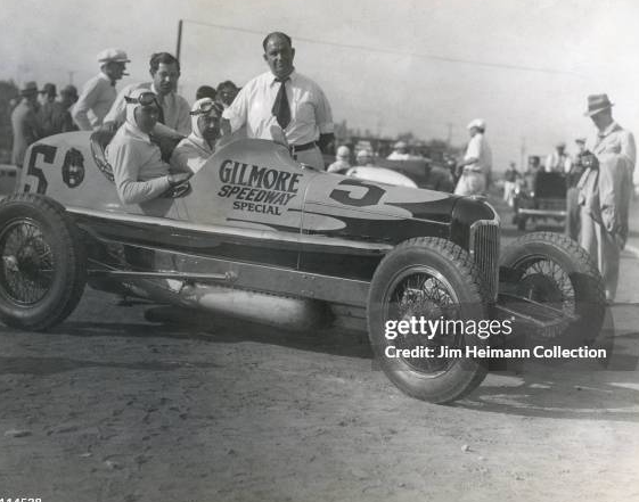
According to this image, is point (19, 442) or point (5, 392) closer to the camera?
point (19, 442)

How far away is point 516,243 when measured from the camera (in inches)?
221

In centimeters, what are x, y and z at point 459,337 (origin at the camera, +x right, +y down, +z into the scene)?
(74, 46, 426)

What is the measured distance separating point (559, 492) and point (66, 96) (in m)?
9.19

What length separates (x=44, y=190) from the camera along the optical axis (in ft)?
20.0

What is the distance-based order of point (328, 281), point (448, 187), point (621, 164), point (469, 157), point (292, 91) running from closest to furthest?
point (328, 281) < point (292, 91) < point (621, 164) < point (469, 157) < point (448, 187)

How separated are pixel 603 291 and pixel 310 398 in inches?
83.0

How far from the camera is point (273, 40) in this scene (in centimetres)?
607

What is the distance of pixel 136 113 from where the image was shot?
5.62 metres

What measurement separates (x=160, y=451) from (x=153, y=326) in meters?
2.53

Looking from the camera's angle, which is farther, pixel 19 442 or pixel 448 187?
pixel 448 187

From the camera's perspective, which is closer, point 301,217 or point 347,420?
point 347,420

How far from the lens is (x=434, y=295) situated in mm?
4440

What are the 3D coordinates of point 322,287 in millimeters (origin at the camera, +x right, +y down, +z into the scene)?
(21, 223, 4920)

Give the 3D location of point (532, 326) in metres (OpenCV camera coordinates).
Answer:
(1.28, 0.45, 4.87)

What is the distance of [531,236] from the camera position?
553cm

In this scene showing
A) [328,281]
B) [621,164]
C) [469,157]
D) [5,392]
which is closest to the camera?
[5,392]

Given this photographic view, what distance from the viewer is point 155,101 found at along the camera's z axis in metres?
5.67

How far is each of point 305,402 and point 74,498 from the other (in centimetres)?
160

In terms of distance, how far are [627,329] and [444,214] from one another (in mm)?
2941

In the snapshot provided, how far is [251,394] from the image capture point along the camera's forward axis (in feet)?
14.4

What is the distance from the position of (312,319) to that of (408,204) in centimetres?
93

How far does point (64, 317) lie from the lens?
5.42 m
